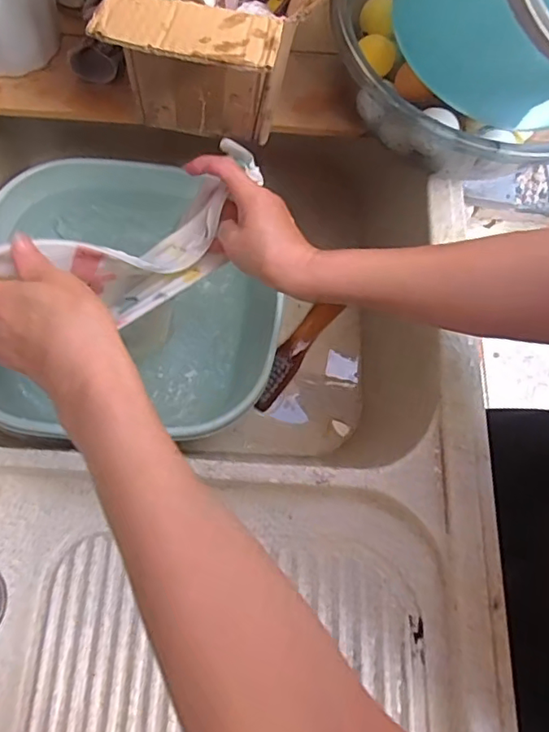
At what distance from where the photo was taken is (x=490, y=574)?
0.462 m

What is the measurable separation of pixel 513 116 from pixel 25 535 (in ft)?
1.849

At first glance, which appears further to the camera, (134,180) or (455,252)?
(134,180)

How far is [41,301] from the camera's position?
292mm

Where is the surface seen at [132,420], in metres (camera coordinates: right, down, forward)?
(-0.072, 0.025, 0.279)

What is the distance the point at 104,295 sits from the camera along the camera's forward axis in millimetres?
453

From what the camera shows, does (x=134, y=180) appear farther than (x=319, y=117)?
Yes

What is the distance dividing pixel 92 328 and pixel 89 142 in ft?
1.696

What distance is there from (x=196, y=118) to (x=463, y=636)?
18.49 inches

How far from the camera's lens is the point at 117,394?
0.281 meters

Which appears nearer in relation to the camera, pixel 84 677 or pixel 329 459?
pixel 84 677

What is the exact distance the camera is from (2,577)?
1.697 ft

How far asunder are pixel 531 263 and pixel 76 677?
0.483 meters

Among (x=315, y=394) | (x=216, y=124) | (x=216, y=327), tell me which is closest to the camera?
(x=216, y=124)

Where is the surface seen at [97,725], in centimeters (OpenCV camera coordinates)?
(-14.5, 28.0, 48.9)

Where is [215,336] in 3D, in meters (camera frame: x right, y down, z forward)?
(-0.075, -0.043, 0.672)

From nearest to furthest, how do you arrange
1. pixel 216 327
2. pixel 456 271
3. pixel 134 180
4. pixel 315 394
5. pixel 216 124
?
pixel 456 271
pixel 216 124
pixel 134 180
pixel 216 327
pixel 315 394

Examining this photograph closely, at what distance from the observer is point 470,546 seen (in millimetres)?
467

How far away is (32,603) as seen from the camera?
515 mm

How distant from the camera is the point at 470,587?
462 mm

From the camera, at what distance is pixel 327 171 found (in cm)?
70.7

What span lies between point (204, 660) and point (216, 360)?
17.53 inches

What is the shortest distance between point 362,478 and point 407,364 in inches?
9.06
